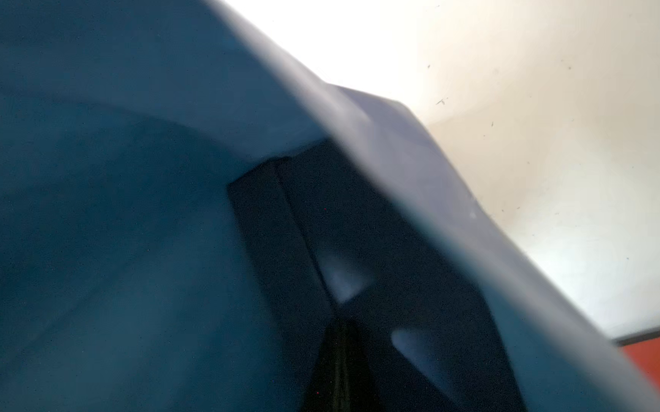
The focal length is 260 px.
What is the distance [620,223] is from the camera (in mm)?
174

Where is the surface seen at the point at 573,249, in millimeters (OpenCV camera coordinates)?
(177, 29, 183)

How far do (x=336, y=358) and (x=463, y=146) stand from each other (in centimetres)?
17.8

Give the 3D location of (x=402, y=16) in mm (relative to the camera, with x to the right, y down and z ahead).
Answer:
(59, -142, 197)

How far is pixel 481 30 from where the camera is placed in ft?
0.602

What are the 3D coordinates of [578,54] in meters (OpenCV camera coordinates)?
(0.175, -0.100, 0.170)

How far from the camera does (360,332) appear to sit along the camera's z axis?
3.97 inches

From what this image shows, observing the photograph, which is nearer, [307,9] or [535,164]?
[535,164]

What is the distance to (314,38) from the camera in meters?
0.216

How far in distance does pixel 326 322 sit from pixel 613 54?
0.814 feet

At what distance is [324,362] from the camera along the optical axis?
0.076 metres

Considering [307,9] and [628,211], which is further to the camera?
[307,9]

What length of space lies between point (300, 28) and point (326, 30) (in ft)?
0.078

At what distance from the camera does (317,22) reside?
215 mm

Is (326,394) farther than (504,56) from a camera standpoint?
No

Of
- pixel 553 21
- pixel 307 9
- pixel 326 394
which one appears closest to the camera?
pixel 326 394

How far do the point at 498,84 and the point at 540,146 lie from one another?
0.053m

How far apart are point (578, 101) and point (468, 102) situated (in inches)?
2.84

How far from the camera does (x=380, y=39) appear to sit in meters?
0.202

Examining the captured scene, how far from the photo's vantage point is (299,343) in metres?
0.108

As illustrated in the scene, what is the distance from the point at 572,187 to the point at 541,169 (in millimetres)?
23

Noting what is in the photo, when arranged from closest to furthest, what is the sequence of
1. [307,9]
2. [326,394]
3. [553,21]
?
[326,394] → [553,21] → [307,9]

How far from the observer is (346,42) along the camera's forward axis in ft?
0.688
